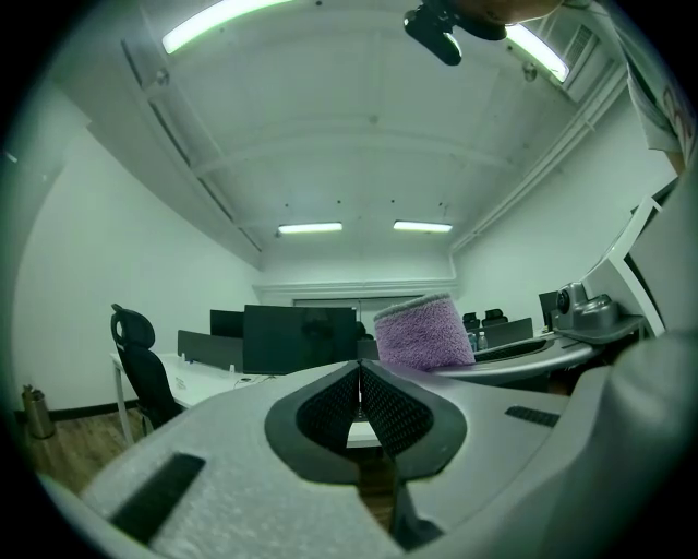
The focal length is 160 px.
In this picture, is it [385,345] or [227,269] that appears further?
[227,269]

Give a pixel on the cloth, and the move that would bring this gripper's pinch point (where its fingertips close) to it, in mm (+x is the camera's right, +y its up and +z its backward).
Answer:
(423, 333), offset (42, 15, 1)

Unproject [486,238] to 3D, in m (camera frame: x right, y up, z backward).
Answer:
(2.786, 0.846, -2.847)

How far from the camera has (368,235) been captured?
396.6cm

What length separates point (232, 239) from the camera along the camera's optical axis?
3035 millimetres

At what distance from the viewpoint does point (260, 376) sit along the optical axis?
3.133 ft

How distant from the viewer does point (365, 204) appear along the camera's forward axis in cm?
312.2

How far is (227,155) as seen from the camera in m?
1.771

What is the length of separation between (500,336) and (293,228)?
3.242 metres

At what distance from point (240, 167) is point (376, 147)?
7.251 feet

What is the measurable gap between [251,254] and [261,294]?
40.45 inches

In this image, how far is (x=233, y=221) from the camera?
10.000 ft

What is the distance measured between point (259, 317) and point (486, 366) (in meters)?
0.924

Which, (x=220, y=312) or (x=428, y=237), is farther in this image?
(x=428, y=237)

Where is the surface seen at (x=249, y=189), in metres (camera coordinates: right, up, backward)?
(-1.948, 1.676, -2.559)

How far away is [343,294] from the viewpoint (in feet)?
12.530

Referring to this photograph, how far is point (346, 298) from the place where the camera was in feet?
12.695

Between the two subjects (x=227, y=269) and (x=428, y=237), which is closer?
(x=227, y=269)
